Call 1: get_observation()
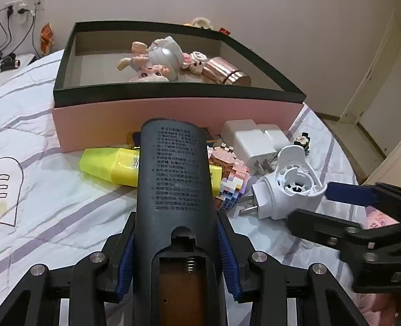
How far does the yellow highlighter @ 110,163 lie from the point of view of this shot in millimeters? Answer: approx. 134 millimeters
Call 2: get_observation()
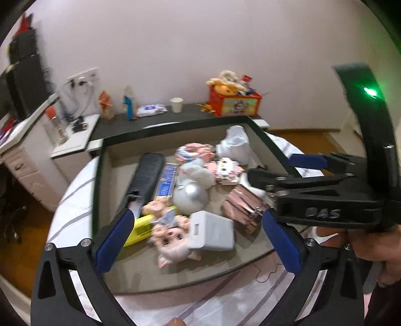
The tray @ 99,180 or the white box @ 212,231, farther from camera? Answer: the tray
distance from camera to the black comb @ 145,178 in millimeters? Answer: approx. 227 millimeters
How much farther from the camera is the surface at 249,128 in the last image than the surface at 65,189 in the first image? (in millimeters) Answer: 165 millimeters
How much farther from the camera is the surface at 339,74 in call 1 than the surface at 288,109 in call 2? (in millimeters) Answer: 517 millimeters
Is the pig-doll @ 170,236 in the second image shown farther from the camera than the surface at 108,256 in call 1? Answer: yep
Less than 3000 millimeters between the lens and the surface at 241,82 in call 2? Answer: yep
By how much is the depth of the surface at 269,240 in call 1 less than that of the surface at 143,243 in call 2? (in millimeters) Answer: 23 millimeters
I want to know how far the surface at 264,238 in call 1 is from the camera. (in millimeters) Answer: approx. 151 millimeters
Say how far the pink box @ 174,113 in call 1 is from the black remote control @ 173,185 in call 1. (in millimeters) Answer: approx. 89 millimeters
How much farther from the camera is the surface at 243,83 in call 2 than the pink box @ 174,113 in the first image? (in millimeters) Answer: 836 millimeters
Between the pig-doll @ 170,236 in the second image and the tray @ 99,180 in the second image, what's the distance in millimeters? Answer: approx. 130 millimeters
